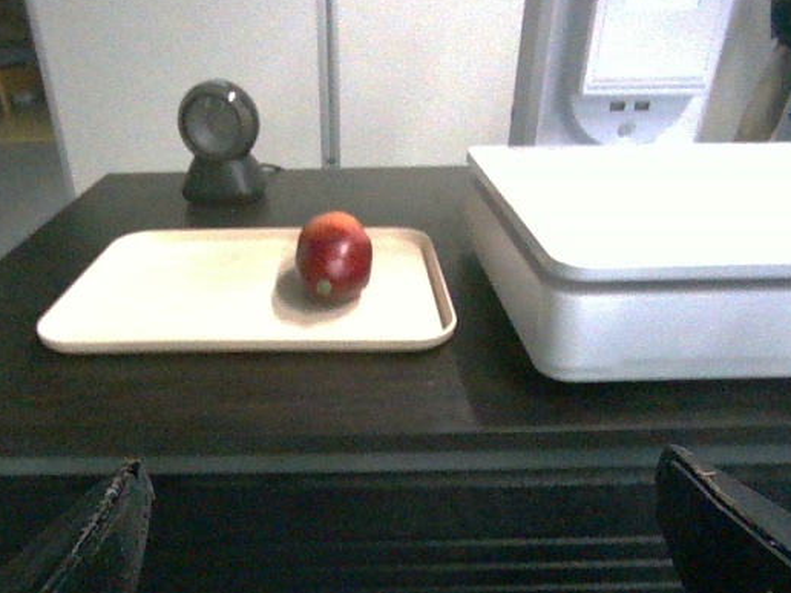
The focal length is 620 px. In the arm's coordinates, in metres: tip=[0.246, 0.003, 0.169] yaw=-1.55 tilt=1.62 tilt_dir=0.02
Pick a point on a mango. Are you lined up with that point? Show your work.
Mango: pixel (333, 256)
Going straight down, the gripper lands: below the picture
Offset right in the picture ≈ -0.016 m
Offset up in the picture ≈ 0.362 m
Picture right, in the arm's axes = (cos(yaw), sin(yaw)) = (cos(-1.55), sin(-1.55)) = (0.021, -1.000)
Picture up, in the arm's axes = (-sin(yaw), cos(yaw)) = (1.000, 0.021)
Move = offset right × picture right + offset up × picture up = -0.016 × (0.021, -1.000) + 0.362 × (1.000, 0.021) = (0.362, 0.024) m
Target = tip + move = (0.246, 0.003) + (0.362, 0.024) = (0.608, 0.027) m
Distance to move = √(0.362² + 0.024²) = 0.363 m
Lined up (within 0.02 m)? 0.363 ≥ 0.02, so no
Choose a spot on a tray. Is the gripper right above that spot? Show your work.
Tray: pixel (193, 294)
Going straight down, the gripper lands: below the picture
Offset right in the picture ≈ -0.134 m
Offset up in the picture ≈ 0.396 m
Picture right, in the arm's axes = (cos(yaw), sin(yaw)) = (cos(-1.55), sin(-1.55)) = (0.021, -1.000)
Picture up, in the arm's axes = (-sin(yaw), cos(yaw)) = (1.000, 0.021)
Move = offset right × picture right + offset up × picture up = -0.134 × (0.021, -1.000) + 0.396 × (1.000, 0.021) = (0.393, 0.142) m
Target = tip + move = (0.246, 0.003) + (0.393, 0.142) = (0.639, 0.145) m
Distance to move = √(0.393² + 0.142²) = 0.418 m
Lined up (within 0.02 m)? 0.418 ≥ 0.02, so no
